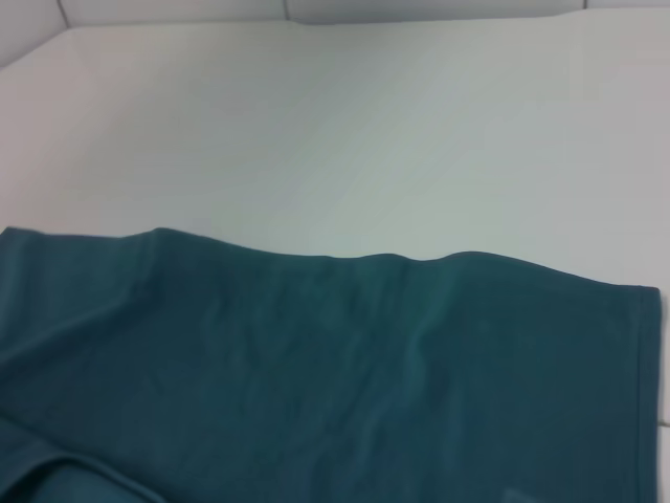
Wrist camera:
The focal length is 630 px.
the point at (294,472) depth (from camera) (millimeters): 325
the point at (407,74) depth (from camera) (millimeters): 710
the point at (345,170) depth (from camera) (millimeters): 568
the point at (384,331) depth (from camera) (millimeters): 390
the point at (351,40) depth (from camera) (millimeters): 821
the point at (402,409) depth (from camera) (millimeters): 342
